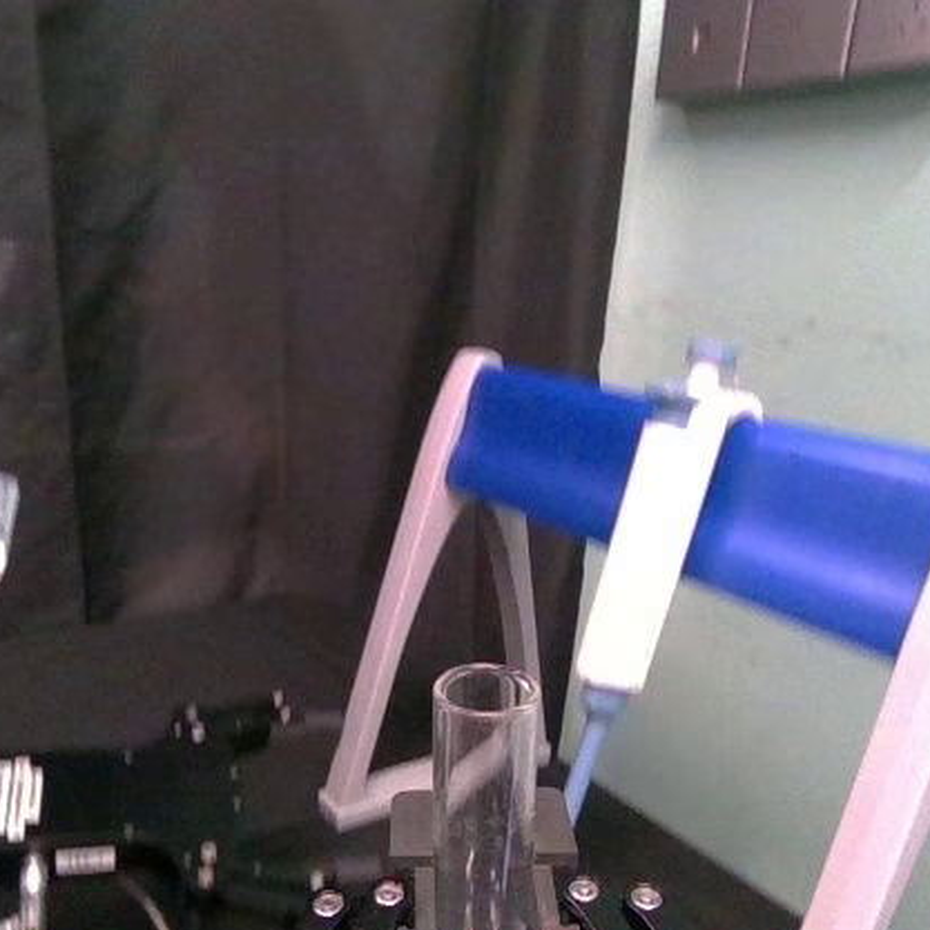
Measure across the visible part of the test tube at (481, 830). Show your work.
Actual span ≈ 1.5 cm
Opposite edges: (436, 830), (531, 830)
Span in pixels = 531 - 436 = 95 px
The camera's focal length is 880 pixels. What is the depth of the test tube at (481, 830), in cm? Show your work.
Distance from the camera = focal length × actual span / span in pixels = 880 × 1.5 / 95 = 13.9 cm
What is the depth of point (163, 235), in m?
0.703
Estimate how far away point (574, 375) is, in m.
0.857
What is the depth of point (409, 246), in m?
0.801
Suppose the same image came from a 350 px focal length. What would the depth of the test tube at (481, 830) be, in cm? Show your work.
Distance from the camera = focal length × actual span / span in pixels = 350 × 1.5 / 95 = 5.5 cm
